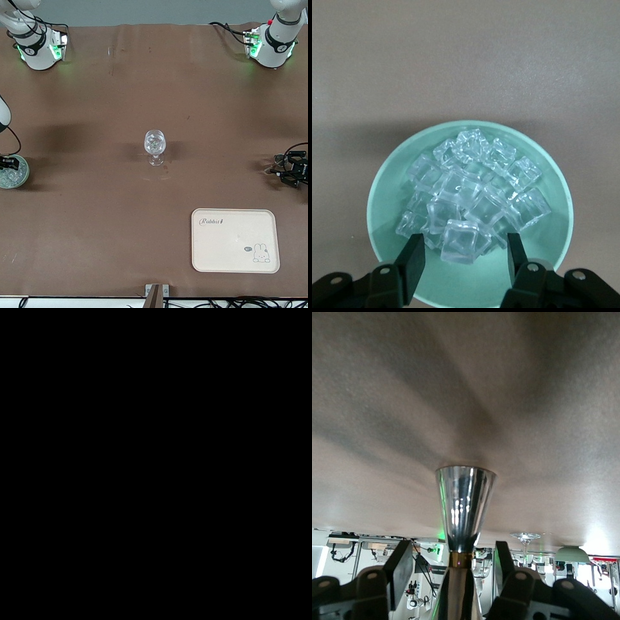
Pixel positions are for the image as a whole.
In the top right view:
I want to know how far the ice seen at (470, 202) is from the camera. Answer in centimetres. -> Roughly 18.5 cm
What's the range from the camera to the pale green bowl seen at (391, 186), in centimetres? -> Roughly 17.3 cm
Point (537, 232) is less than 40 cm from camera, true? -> Yep
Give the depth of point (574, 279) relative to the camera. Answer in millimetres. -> Roughly 100 mm
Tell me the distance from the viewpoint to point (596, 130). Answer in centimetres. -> Roughly 19.6 cm
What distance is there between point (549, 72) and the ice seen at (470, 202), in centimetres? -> Roughly 11.8 cm
